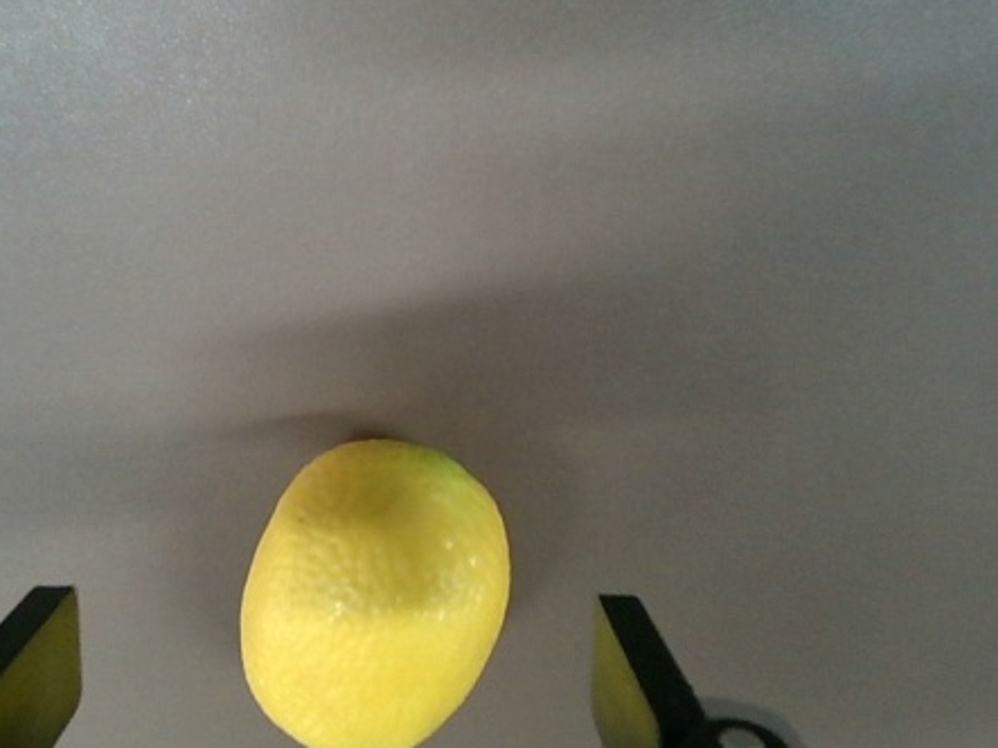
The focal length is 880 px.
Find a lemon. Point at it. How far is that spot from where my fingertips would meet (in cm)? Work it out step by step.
Where the fingertips would meet: pixel (337, 637), depth ≈ 16.4 cm
Lemon: pixel (377, 595), depth ≈ 18.5 cm
Ahead = object depth − fingertip depth = 18.5 − 16.4 = 2.1 cm
Right of the fingertips ≈ 0.7 cm
Down from the fingertips ≈ -0.1 cm
Straight-line distance = √(ahead² + right² + down²) = √(2.1² + 0.7² + (-0.1)²) = 2.2 cm
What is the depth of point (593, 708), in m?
0.150
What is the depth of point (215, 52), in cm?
20.3
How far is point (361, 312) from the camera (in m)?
0.223
